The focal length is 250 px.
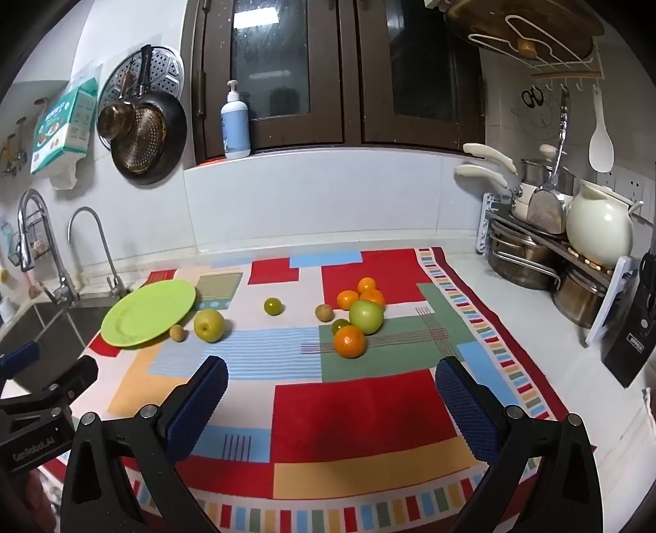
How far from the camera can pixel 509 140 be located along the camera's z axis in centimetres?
46.3

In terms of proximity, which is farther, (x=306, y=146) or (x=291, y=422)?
(x=306, y=146)

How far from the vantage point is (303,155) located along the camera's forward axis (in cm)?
47.9

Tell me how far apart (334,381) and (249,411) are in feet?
0.345

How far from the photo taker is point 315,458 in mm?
196

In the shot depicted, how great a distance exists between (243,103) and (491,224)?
62.5 centimetres

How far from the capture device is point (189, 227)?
0.528m

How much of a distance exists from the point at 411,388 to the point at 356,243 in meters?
0.372

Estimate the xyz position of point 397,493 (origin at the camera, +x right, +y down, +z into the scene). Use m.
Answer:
(0.058, 0.185, 0.159)

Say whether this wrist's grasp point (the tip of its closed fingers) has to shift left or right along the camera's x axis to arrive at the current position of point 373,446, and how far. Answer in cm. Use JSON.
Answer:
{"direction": "right", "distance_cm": 3.9}

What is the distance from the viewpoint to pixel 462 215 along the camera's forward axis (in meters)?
0.572

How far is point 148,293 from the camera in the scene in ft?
1.480

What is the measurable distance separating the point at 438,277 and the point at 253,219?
1.372ft

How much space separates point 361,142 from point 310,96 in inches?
6.62

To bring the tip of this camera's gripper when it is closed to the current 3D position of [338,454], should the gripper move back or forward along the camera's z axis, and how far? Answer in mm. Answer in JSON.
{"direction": "forward", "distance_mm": 71}

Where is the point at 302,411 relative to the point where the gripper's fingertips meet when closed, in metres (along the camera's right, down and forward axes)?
(-0.032, 0.103, 0.117)

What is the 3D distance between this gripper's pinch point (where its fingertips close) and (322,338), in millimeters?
227

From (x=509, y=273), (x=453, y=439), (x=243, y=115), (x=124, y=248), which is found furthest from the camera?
(x=124, y=248)

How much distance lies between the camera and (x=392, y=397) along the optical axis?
0.258m

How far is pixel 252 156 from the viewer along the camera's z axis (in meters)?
0.473

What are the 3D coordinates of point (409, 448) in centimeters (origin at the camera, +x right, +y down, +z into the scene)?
(7.6, 16.2, 19.9)

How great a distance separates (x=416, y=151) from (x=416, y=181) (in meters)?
0.074

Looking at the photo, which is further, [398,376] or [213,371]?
[398,376]

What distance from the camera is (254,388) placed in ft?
0.894

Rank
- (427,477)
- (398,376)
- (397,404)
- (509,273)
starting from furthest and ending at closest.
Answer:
(509,273)
(398,376)
(397,404)
(427,477)

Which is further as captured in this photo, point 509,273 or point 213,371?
point 509,273

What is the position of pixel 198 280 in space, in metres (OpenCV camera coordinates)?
(-0.300, -0.004, 0.514)
